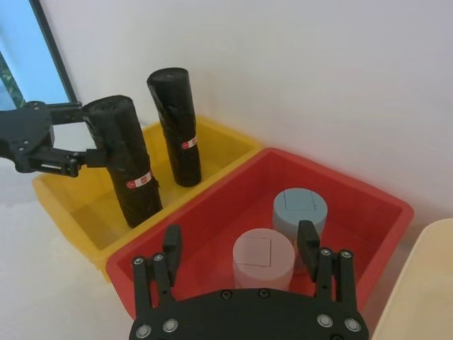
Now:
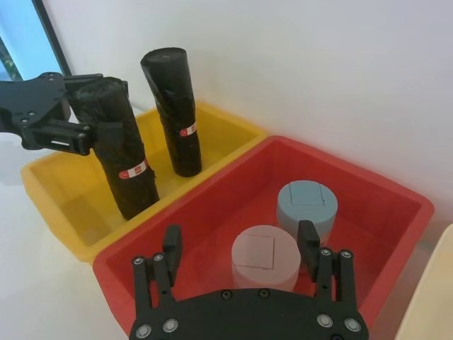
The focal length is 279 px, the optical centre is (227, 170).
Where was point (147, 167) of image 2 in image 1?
[152, 177]
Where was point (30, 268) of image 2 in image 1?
[41, 274]
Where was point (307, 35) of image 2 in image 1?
[297, 58]
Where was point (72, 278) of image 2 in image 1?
[81, 282]
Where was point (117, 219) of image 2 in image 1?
[125, 226]
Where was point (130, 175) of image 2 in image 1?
[137, 185]
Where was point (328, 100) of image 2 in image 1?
[318, 115]
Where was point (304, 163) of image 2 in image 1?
[297, 172]
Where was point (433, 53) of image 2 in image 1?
[406, 76]
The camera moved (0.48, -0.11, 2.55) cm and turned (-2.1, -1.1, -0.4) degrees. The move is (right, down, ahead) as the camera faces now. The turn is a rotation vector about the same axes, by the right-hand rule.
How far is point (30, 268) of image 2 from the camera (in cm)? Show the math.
Match in image 1: (41, 274)
Lens distortion: small
With the camera's turn undone = (41, 274) rotated by (2.1, 1.1, 0.4) degrees = (50, 260)
Disparity in x = 50 - 30 = 20 px
Pixels from centre = 50 - 227 = -177 px
Depth = (focal length × move right - pixels from centre × move ahead) / disparity = (279 × 0.48 - (-177) × 2.55) / 20 = (133.92 - (-451.35)) / 20 = 585.27 / 20 = 29.3 cm
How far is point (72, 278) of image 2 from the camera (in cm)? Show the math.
Match in image 1: (81, 282)
Lens distortion: small
With the camera's turn undone = (81, 282) rotated by (2.1, 1.1, 0.4) degrees = (89, 268)
Disparity in x = 89 - 72 = 17 px
Pixels from centre = 89 - 227 = -138 px
Depth = (focal length × move right - pixels from centre × move ahead) / disparity = (279 × 0.48 - (-138) × 2.55) / 17 = (133.92 - (-351.9)) / 17 = 485.82 / 17 = 28.6 cm
